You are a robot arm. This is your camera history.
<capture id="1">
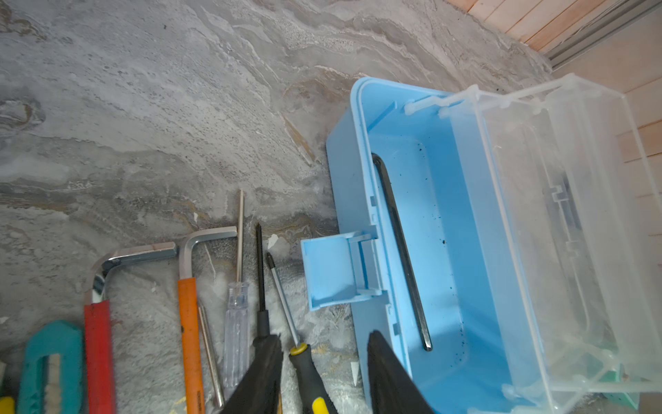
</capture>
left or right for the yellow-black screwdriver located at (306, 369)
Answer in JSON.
{"answer": "left"}

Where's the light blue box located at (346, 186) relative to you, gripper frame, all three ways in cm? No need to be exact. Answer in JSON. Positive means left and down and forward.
{"left_cm": -2, "down_cm": -2, "forward_cm": 13}

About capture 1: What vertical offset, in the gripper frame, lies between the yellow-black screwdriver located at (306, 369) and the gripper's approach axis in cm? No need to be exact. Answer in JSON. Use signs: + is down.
{"down_cm": 9}

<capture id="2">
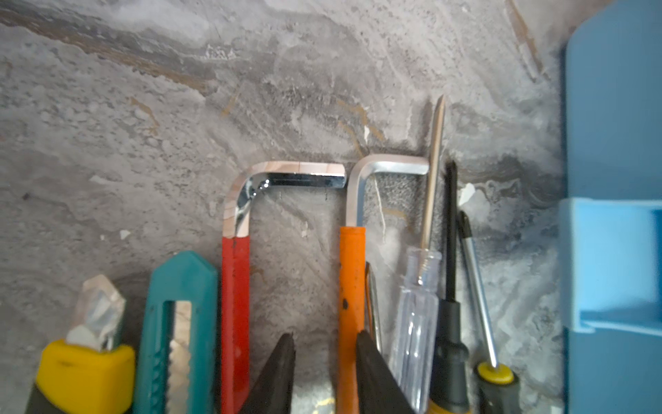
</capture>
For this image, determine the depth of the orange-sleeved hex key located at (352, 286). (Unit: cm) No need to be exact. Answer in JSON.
{"answer_cm": 10}

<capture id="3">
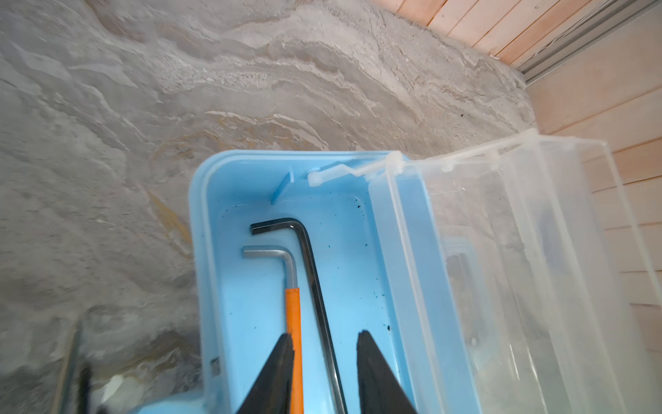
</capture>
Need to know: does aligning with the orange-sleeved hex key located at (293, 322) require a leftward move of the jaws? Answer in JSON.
{"answer": true}

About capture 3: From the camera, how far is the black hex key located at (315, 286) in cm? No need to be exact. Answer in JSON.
{"answer_cm": 19}

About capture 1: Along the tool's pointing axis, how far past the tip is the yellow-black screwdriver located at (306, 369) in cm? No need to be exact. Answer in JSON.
{"answer_cm": 5}

